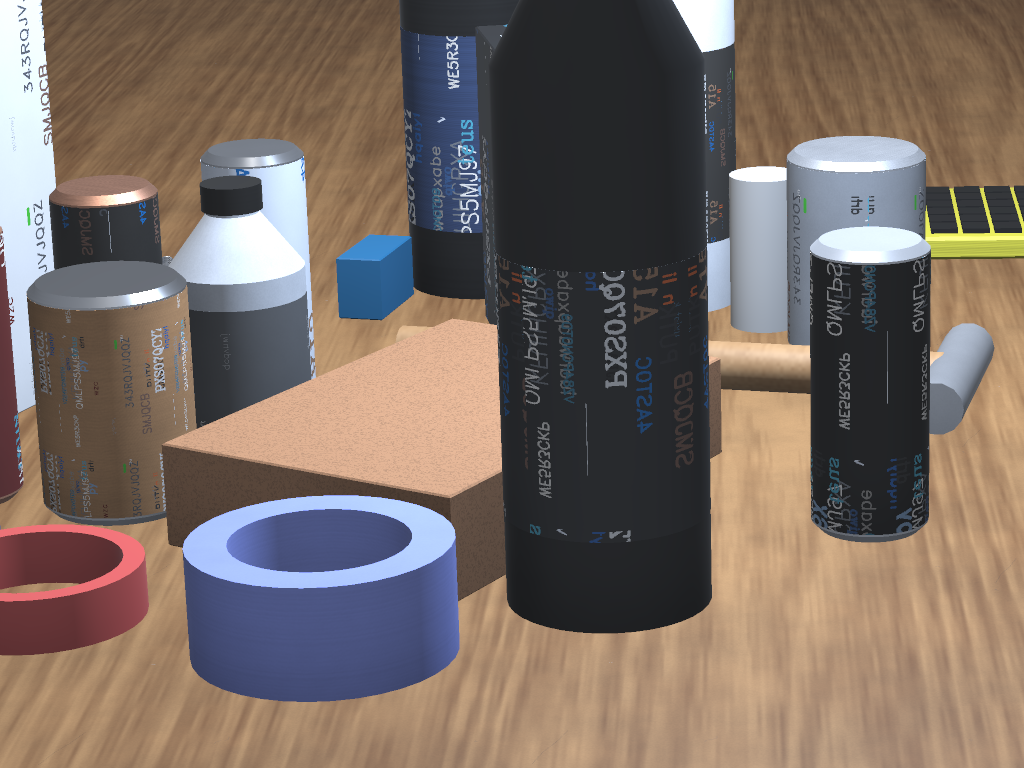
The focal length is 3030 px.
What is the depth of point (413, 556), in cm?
121.3
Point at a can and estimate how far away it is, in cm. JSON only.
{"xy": [870, 383], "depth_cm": 132.5}
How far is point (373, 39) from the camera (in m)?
2.589
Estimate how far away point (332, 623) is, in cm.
118.7
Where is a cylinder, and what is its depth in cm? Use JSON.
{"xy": [758, 249], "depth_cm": 166.7}
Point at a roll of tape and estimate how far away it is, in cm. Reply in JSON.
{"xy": [321, 613], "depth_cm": 118.6}
